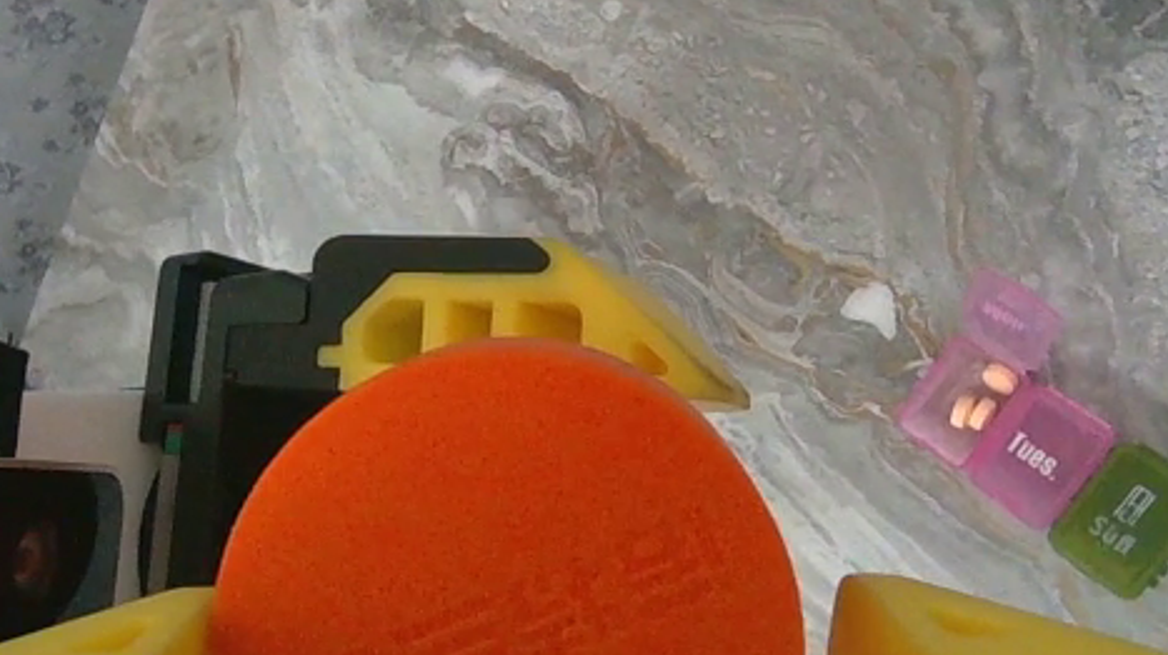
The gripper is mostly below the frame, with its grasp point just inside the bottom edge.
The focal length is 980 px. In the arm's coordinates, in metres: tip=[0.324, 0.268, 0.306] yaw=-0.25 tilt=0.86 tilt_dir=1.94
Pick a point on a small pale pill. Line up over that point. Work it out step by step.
Small pale pill: at (999, 376)
Spot straight below the gripper: (537, 628)
Error right in the picture ≈ 0.003 m
Error up in the picture ≈ 0.045 m
Picture right, in the arm's axes = (cos(yaw), sin(yaw)) = (cos(-0.25), sin(-0.25)) = (0.969, -0.247)
Picture up, in the arm's axes = (-sin(yaw), cos(yaw)) = (0.247, 0.969)
Move = error right × picture right + error up × picture up = 0.003 × (0.969, -0.247) + 0.045 × (0.247, 0.969) = (0.014, 0.043) m
Goal = tip + move = (0.324, 0.268) + (0.014, 0.043) = (0.338, 0.311) m
Distance to move = √(0.014² + 0.043²) = 0.045 m
Lined up already (within 0.02 m)? 0.045 ≥ 0.02, so no
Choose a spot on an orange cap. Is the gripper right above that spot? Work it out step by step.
Orange cap: at (508, 606)
Spot straight below the gripper: (537, 628)
Error right in the picture ≈ 0.007 m, ignoring height (the point only appears left of the landing spot because of the viewpoint)
Error up in the picture ≈ 0.004 m
Picture right, in the arm's axes = (cos(yaw), sin(yaw)) = (cos(-0.25), sin(-0.25)) = (0.969, -0.247)
Picture up, in the arm's axes = (-sin(yaw), cos(yaw)) = (0.247, 0.969)
Move = error right × picture right + error up × picture up = 0.007 × (0.969, -0.247) + 0.004 × (0.247, 0.969) = (0.008, 0.002) m
Goal = tip + move = (0.324, 0.268) + (0.008, 0.002) = (0.332, 0.270) m
Distance to move = √(0.008² + 0.002²) = 0.008 m
Lined up (within 0.02 m)? 0.008 < 0.02, so yes
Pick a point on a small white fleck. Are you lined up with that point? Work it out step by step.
Small white fleck: at (869, 306)
Spot straight below the gripper: (537, 628)
Error right in the picture ≈ -0.041 m, ignoring height (the point only appears right of the landing spot because of the viewpoint)
Error up in the picture ≈ 0.076 m
Picture right, in the arm's axes = (cos(yaw), sin(yaw)) = (cos(-0.25), sin(-0.25)) = (0.969, -0.247)
Picture up, in the arm's axes = (-sin(yaw), cos(yaw)) = (0.247, 0.969)
Move = error right × picture right + error up × picture up = -0.041 × (0.969, -0.247) + 0.076 × (0.247, 0.969) = (-0.021, 0.084) m
Goal = tip + move = (0.324, 0.268) + (-0.021, 0.084) = (0.303, 0.352) m
Distance to move = √((-0.021)² + 0.084²) = 0.087 m
Lined up (within 0.02 m)? 0.087 ≥ 0.02, so no
